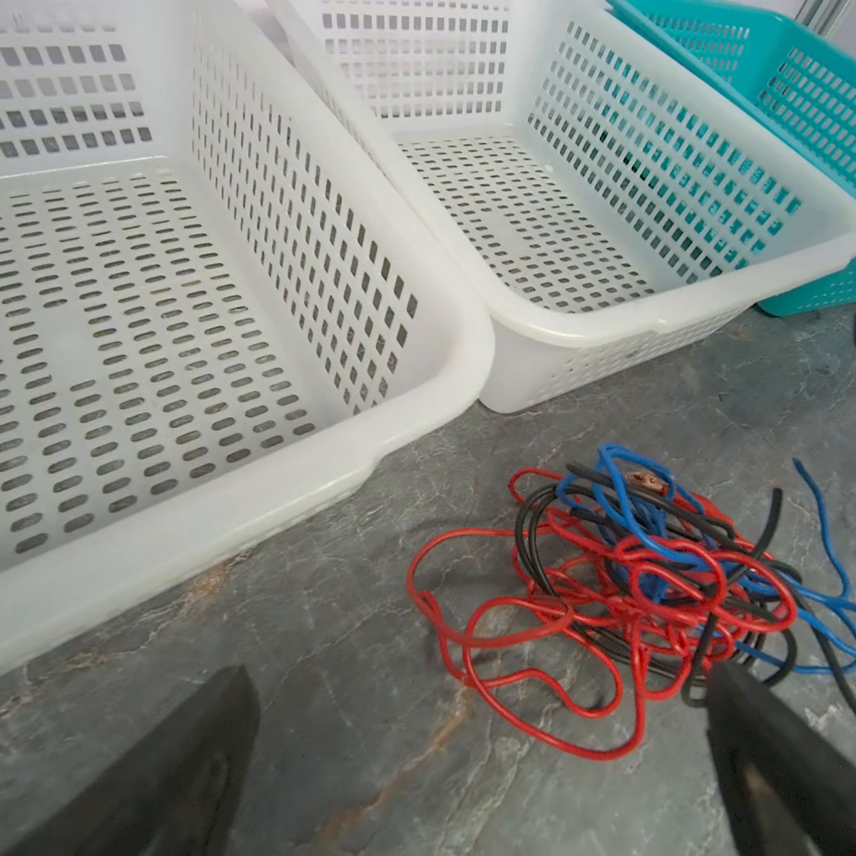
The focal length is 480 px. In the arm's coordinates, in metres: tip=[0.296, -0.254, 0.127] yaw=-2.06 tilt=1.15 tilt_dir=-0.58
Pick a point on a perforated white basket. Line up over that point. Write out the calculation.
Perforated white basket: at (620, 209)
Spot straight below the gripper: (403, 762)
Error right in the image ≈ 0.145 m
Error up in the image ≈ 0.350 m
Image right, in the arm's axes = (cos(yaw), sin(yaw)) = (cos(-2.06), sin(-2.06)) = (-0.470, -0.883)
Image up, in the arm's axes = (-sin(yaw), cos(yaw)) = (0.883, -0.470)
Move = error right · image right + error up · image up = 0.145 · (-0.470, -0.883) + 0.350 · (0.883, -0.470) = (0.241, -0.293) m
Goal = tip + move = (0.296, -0.254) + (0.241, -0.293) = (0.537, -0.547) m
Distance to move = √(0.241² + (-0.293)²) = 0.379 m
Lined up already (within 0.02 m)? 0.379 ≥ 0.02, so no
